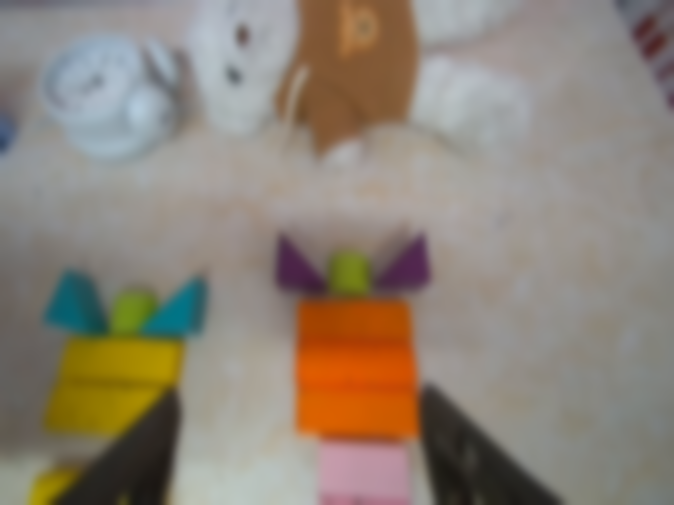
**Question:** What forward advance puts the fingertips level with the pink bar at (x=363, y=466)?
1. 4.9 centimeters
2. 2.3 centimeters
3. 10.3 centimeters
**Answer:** 1

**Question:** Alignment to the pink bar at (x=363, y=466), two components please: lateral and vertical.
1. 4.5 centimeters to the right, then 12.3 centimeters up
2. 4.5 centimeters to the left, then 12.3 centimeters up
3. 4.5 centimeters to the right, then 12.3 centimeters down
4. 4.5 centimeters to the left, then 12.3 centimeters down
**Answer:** 3

